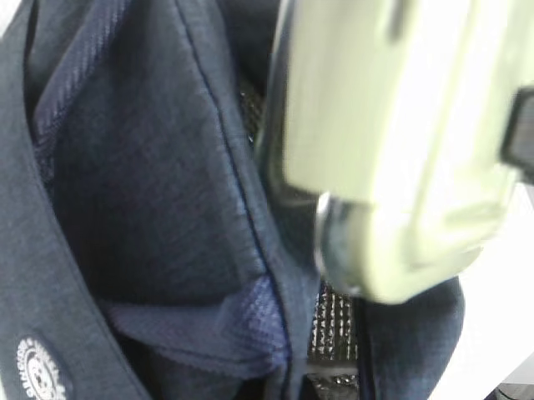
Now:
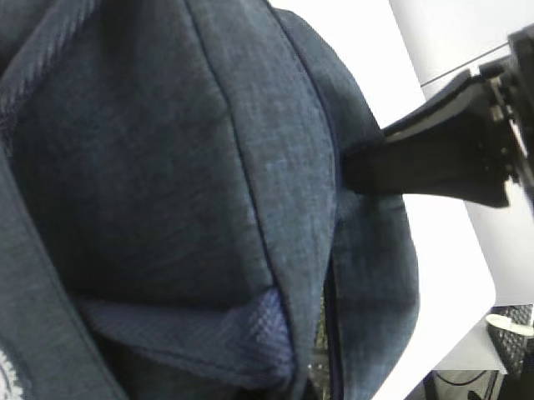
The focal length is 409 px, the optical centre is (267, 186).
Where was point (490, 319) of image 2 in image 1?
out of view
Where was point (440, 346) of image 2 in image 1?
[513, 350]
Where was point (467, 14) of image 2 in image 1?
out of view
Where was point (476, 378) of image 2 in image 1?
out of view
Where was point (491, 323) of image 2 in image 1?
out of view
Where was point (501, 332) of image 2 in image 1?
out of view
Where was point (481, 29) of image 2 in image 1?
out of view
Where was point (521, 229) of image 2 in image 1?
out of view
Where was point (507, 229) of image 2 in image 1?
out of view
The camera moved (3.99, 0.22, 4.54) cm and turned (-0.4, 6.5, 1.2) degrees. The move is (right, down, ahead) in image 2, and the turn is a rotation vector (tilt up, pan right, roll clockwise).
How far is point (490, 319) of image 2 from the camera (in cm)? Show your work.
Same point in image 1: out of view, so can't triangulate
Estimated depth ≈ 74.9 cm
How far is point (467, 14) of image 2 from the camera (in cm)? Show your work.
Same point in image 1: out of view, so can't triangulate
Estimated depth ≈ 58.5 cm
